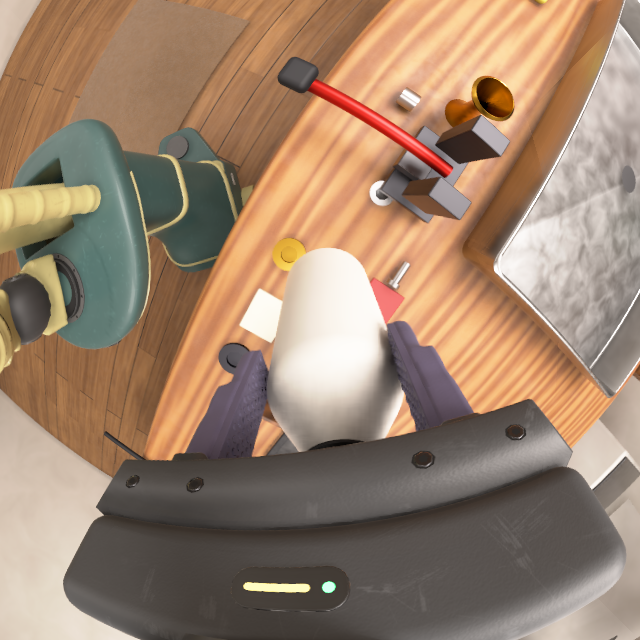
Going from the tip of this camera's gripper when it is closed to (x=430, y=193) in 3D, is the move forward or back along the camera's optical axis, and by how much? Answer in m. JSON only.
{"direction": "forward", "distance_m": 0.151}

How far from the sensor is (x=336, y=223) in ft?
1.690

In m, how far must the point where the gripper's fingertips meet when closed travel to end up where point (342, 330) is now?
0.024

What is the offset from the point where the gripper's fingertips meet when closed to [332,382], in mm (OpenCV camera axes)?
(2, 7, -35)

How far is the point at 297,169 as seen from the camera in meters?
0.479

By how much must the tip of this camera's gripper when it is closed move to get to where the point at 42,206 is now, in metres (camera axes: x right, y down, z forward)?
(-0.358, -0.162, 0.102)

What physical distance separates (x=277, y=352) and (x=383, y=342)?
0.050m

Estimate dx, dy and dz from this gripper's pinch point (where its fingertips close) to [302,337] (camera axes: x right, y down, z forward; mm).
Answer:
(-11, -9, -17)

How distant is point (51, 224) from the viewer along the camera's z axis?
36.9 centimetres

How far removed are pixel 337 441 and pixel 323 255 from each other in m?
0.148

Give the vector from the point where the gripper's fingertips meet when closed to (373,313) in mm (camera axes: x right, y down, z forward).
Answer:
(25, -20, 9)

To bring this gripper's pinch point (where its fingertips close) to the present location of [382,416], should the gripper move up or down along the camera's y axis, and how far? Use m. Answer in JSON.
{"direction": "down", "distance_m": 0.022}

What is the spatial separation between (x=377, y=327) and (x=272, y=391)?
59 mm

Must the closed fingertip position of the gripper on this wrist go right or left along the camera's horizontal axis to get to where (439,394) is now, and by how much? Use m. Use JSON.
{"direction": "right", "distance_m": 0.033}

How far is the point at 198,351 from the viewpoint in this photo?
24.45 inches

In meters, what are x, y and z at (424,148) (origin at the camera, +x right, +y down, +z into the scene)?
(0.140, -0.230, 0.346)

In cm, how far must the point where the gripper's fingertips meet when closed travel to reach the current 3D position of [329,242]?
40.8

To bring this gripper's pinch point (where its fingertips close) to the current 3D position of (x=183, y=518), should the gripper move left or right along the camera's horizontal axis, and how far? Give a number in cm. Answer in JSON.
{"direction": "left", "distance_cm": 3.2}

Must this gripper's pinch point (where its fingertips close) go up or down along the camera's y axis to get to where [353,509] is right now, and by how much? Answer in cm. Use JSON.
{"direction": "down", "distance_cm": 1.7}

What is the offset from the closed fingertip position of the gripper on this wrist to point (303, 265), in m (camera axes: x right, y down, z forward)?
(-0.015, -0.056, 0.064)
